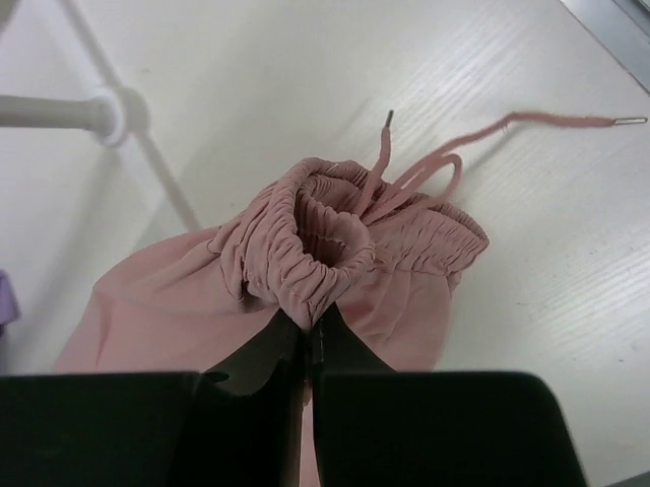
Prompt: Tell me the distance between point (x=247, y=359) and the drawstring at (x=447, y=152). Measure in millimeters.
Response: 257 millimeters

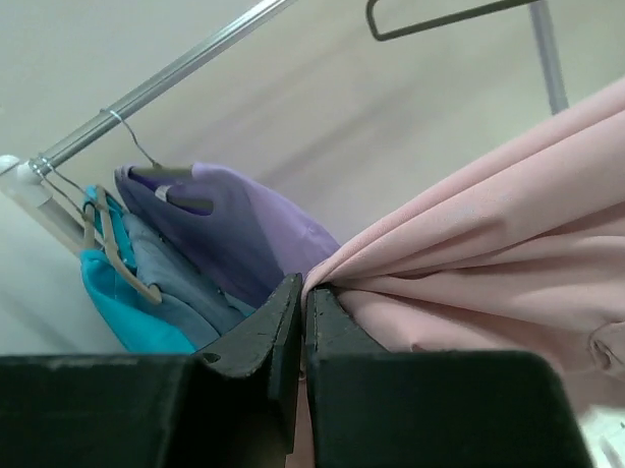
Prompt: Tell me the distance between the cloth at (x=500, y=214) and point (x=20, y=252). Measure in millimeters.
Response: 643 millimeters

